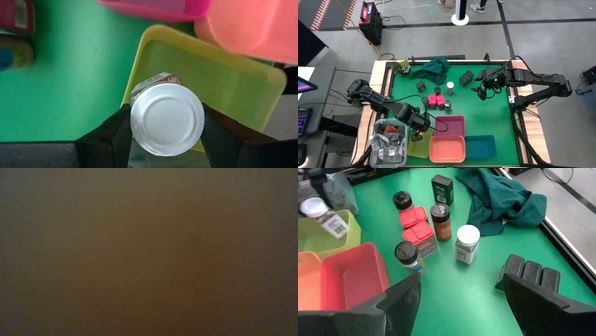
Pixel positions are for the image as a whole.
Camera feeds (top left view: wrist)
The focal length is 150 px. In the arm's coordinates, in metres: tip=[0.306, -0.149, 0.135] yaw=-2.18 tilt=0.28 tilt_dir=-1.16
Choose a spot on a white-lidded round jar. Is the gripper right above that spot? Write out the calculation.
White-lidded round jar: at (166, 118)
Spot straight below the gripper: (164, 111)
Offset right in the image ≈ -0.003 m
Offset up in the image ≈ 0.001 m
Image right, in the arm's axes = (cos(yaw), sin(yaw)) = (cos(-2.18), sin(-2.18)) = (-0.572, -0.820)
Image up, in the arm's axes = (-sin(yaw), cos(yaw)) = (0.820, -0.572)
Move = offset right × image right + offset up × image up = -0.003 × (-0.572, -0.820) + 0.001 × (0.820, -0.572) = (0.003, 0.002) m
Goal = tip + move = (0.306, -0.149) + (0.003, 0.002) = (0.309, -0.147) m
Length of the move = √(0.003² + 0.002²) = 0.004 m
Lined up (within 0.02 m)? 0.004 < 0.02, so yes
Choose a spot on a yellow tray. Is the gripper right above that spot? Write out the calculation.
Yellow tray: at (219, 79)
Spot straight below the gripper: (164, 111)
Offset right in the image ≈ 0.120 m
Offset up in the image ≈ 0.013 m
Image right, in the arm's axes = (cos(yaw), sin(yaw)) = (cos(-2.18), sin(-2.18)) = (-0.572, -0.820)
Image up, in the arm's axes = (-sin(yaw), cos(yaw)) = (0.820, -0.572)
Move = offset right × image right + offset up × image up = 0.120 × (-0.572, -0.820) + 0.013 × (0.820, -0.572) = (-0.058, -0.106) m
Goal = tip + move = (0.306, -0.149) + (-0.058, -0.106) = (0.248, -0.255) m
Length of the move = √((-0.058)² + (-0.106)²) = 0.121 m
Lined up (within 0.02 m)? 0.121 ≥ 0.02, so no
